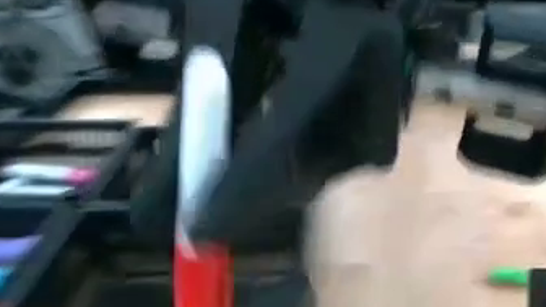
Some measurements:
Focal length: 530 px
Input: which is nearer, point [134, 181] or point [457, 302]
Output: point [457, 302]
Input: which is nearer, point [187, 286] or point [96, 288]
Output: point [187, 286]
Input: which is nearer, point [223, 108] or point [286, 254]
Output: point [223, 108]
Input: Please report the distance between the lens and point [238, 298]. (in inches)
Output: around 13.6 in
